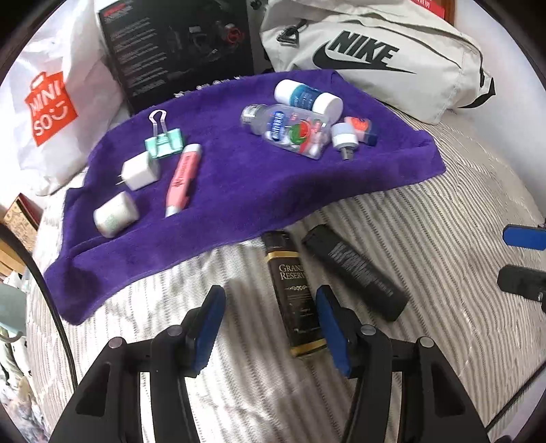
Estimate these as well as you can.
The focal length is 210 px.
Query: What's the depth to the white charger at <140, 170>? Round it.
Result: approx. 6 in
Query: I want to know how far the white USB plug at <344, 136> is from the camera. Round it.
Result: approx. 6 in
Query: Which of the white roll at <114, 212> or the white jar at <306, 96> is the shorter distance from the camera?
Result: the white roll
